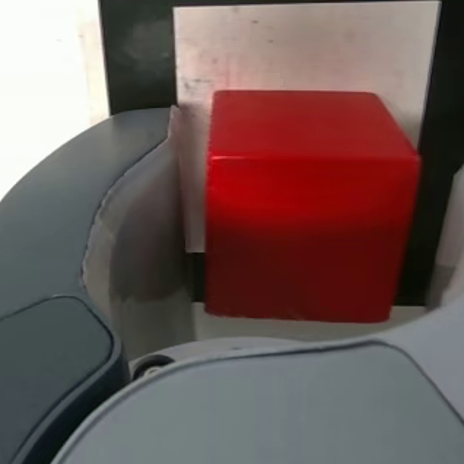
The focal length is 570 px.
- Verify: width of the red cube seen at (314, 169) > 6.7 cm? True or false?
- False
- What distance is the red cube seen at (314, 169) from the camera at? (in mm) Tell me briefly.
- The distance between the lens and the red cube seen at (314, 169) is 107 mm.
